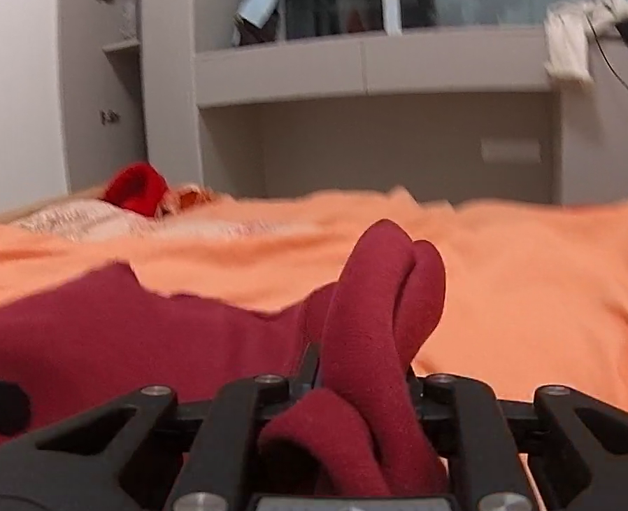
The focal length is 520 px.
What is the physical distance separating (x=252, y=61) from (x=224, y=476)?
1.91 metres

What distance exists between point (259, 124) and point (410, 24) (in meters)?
0.87

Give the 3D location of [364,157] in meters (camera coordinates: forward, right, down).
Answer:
(2.257, 0.221, -0.430)

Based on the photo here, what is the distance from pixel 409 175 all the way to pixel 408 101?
32.3 cm

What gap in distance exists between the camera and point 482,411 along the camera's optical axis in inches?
3.50

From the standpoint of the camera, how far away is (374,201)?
3.852 feet

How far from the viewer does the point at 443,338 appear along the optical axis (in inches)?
14.31

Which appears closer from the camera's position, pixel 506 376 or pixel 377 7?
pixel 506 376

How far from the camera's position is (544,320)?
357 millimetres

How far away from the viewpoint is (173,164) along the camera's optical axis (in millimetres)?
2023

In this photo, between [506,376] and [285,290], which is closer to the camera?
[506,376]

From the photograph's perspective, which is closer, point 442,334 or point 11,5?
point 442,334

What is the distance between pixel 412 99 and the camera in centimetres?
211.5

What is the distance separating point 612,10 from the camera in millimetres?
1411

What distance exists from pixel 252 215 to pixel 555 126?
1224 millimetres

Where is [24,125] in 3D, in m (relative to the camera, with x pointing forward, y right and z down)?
(1.756, -1.139, -0.487)

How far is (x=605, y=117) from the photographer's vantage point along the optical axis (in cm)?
142.1

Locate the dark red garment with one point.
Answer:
(390, 305)
